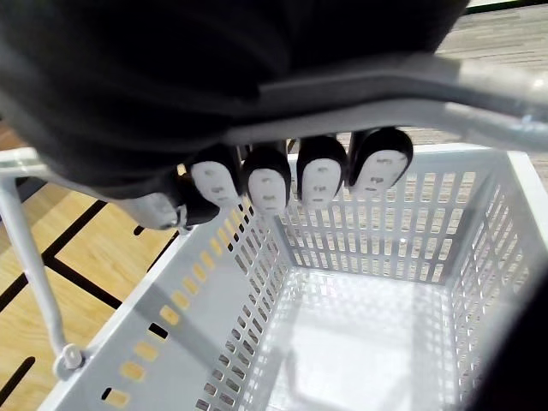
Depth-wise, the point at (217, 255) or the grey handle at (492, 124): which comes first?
grey handle at (492, 124)
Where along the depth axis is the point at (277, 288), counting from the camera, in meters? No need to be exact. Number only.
0.37
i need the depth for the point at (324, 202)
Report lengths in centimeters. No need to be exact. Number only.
10
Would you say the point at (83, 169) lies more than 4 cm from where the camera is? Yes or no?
Yes.
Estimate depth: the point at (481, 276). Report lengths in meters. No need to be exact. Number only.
0.22
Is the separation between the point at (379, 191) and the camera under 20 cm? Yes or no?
Yes.
